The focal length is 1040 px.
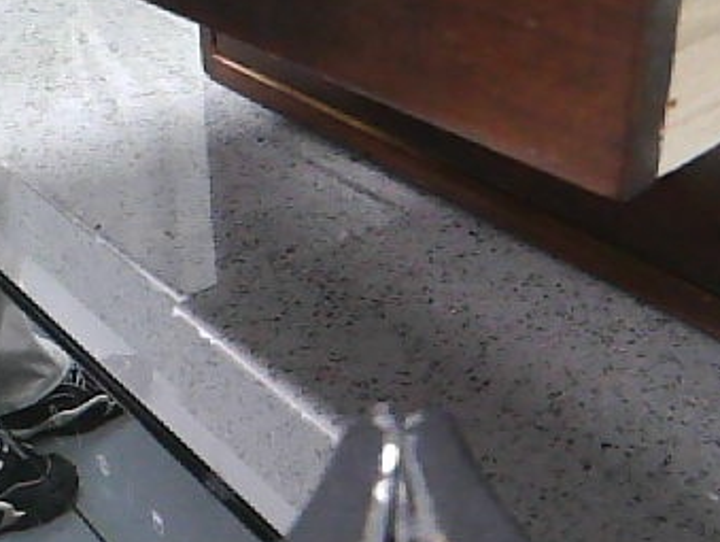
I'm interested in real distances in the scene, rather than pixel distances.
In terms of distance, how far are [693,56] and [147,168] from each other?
29.5 centimetres

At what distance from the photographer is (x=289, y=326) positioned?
1.092 ft

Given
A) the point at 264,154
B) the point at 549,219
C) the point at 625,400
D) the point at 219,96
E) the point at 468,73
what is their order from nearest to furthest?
the point at 468,73 → the point at 625,400 → the point at 549,219 → the point at 264,154 → the point at 219,96

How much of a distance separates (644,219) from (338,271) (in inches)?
4.13

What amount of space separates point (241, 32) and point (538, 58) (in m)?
0.09

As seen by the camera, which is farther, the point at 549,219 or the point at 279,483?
the point at 549,219

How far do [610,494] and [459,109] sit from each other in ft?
0.41

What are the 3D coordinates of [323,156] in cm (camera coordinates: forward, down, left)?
(44.1, -4.9, 1.5)

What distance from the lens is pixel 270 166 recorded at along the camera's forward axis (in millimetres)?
431

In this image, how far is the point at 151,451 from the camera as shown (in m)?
0.41

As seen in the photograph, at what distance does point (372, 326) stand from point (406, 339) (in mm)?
13

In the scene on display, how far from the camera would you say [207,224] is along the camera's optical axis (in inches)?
15.32

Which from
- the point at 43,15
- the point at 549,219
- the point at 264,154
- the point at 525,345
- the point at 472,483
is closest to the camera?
the point at 472,483

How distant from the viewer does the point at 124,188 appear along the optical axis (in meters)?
0.41

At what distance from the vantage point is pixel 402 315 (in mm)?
338

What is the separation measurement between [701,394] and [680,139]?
0.478 feet

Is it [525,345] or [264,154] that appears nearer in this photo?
[525,345]

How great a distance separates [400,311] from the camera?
1.115 feet

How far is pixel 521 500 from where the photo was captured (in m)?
0.27

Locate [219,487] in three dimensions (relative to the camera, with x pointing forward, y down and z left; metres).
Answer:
(0.356, 0.072, 0.047)

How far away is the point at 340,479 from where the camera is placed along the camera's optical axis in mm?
97

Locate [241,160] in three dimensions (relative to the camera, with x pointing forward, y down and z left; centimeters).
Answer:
(43.7, -4.6, 5.0)

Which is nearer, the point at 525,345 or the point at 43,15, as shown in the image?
the point at 525,345
